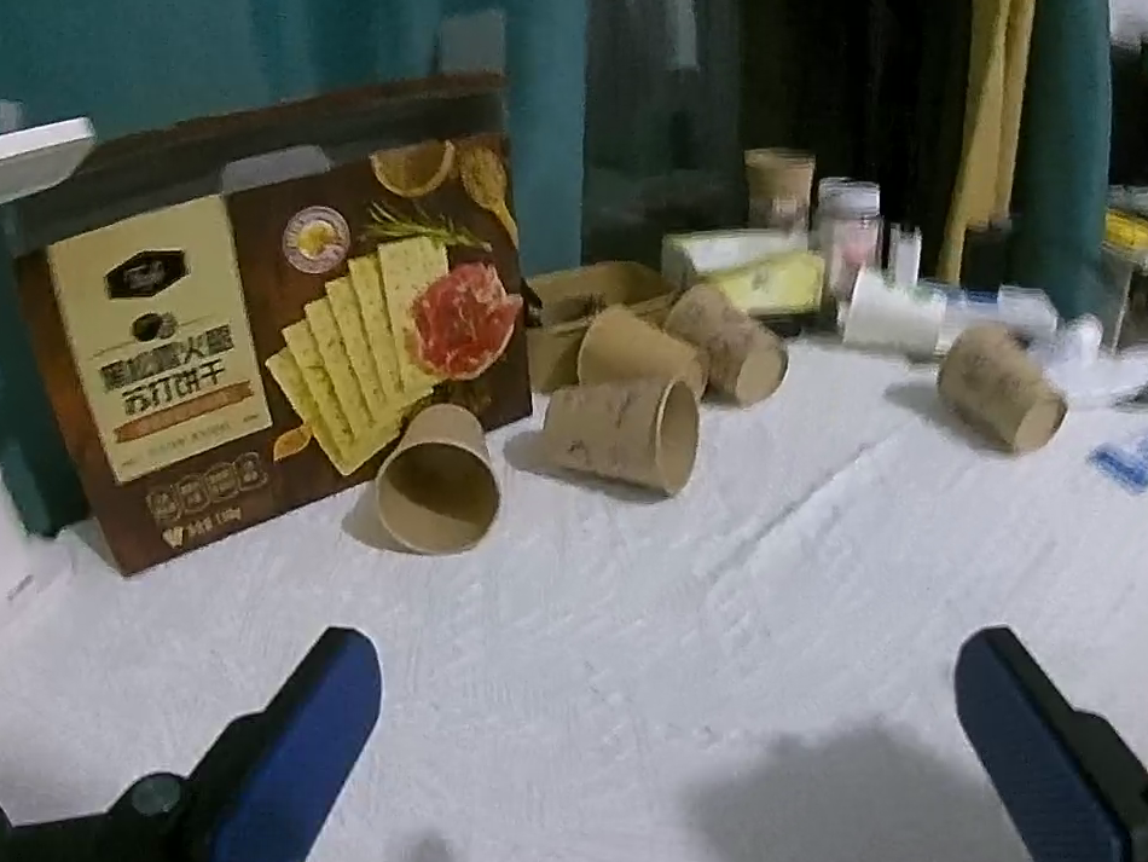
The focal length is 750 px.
1. I'm curious how long the plain cup at pixel (636, 433) is.
(1) 0.147 meters
(2) 0.103 meters
(3) 0.072 meters
2
2. Looking at this photo, what's the depth of the cracker box at pixel (247, 296)?
(1) 0.387 meters
(2) 0.234 meters
1
3. In the real world, how wide is the plain cup at pixel (636, 433)?
(1) 0.160 meters
(2) 0.255 meters
(3) 0.063 meters
(4) 0.100 meters
3
